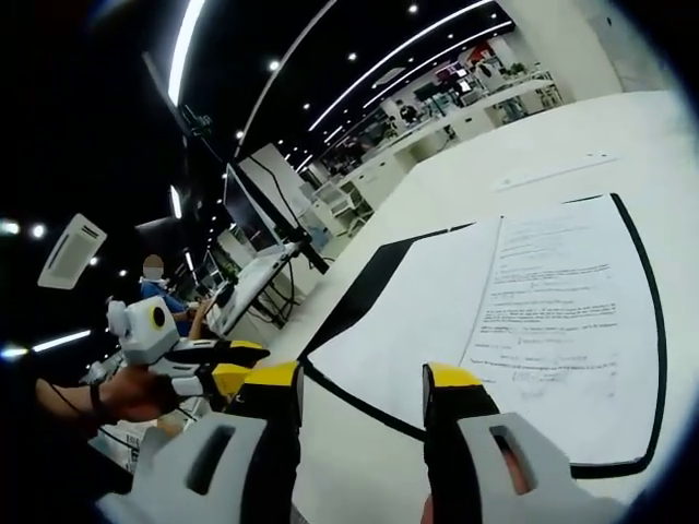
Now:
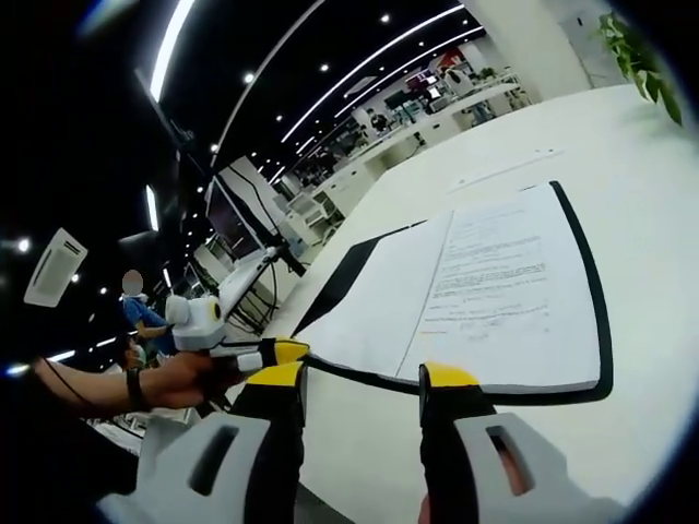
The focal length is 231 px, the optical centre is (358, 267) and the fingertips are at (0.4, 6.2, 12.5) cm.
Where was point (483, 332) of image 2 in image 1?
[540, 388]
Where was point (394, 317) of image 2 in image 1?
[430, 349]
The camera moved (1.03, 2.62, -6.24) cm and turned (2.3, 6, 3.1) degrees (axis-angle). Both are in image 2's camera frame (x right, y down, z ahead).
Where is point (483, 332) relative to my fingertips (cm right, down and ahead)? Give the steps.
In image 1: (540, 388)
Lens distortion: too large to triangulate
Depth by eye ≈ 18.1 cm
Right of the camera ≈ 11.3 cm
Down from the camera ≈ 5.9 cm
Offset = (right, down, depth) − fingertips = (11.3, 5.9, 18.1) − (0.4, 6.2, 12.5) = (10.9, -0.3, 5.6) cm
Between the fingers? no
